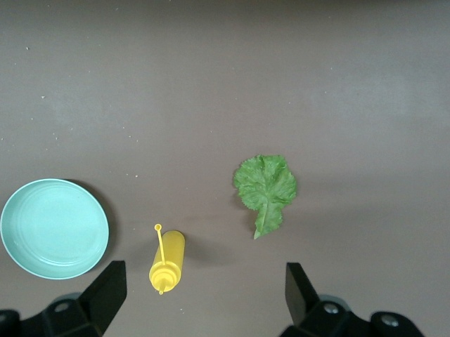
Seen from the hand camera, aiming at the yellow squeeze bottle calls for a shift down.
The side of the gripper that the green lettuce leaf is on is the right.
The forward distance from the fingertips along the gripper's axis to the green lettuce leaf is 37.0 cm.
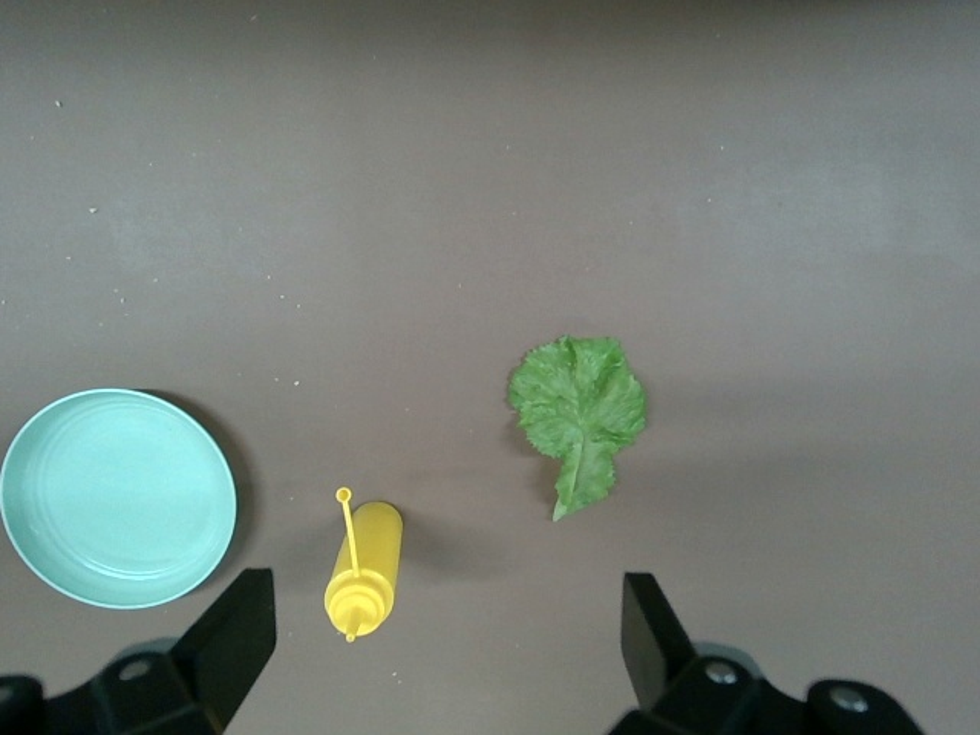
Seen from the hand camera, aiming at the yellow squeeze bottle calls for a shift down.
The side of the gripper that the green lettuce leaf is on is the right.
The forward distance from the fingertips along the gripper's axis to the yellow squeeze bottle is 22.1 cm.
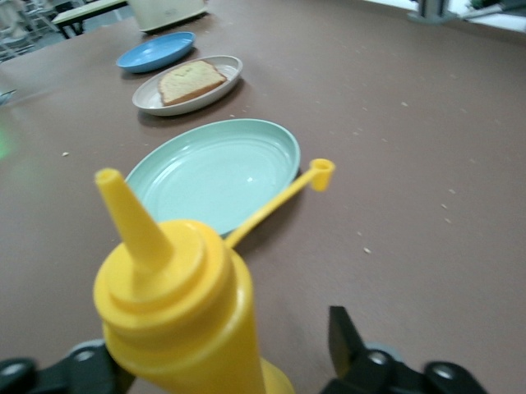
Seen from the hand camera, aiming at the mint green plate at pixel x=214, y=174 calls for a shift up.
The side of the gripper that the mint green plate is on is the left.
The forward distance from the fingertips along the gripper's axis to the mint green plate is 20.8 cm.
